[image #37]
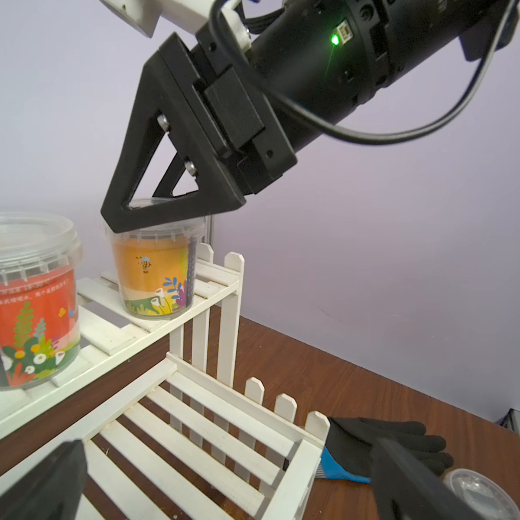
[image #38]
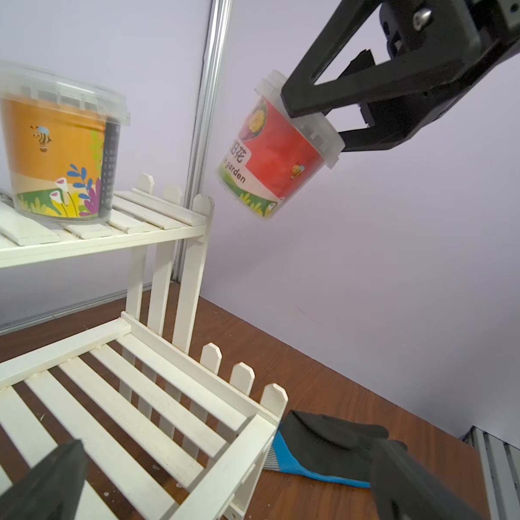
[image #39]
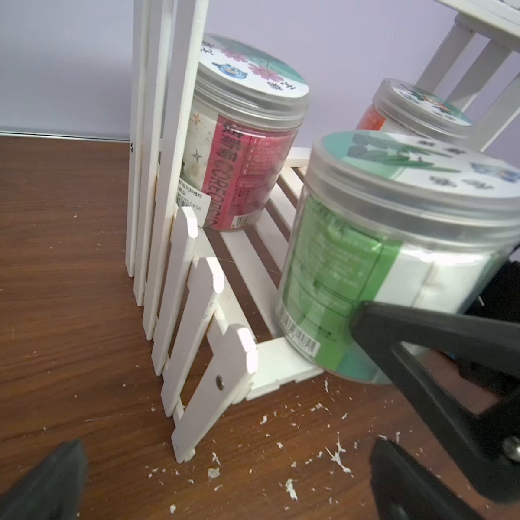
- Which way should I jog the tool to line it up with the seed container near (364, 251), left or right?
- Right
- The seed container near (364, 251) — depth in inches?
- Approx. 4.2 inches
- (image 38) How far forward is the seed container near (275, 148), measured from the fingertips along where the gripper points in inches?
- Approx. 5.2 inches
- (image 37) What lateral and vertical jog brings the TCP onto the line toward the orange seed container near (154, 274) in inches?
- 1.6 inches left and 0.3 inches up
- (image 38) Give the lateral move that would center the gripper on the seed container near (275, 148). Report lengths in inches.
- 1.4 inches right
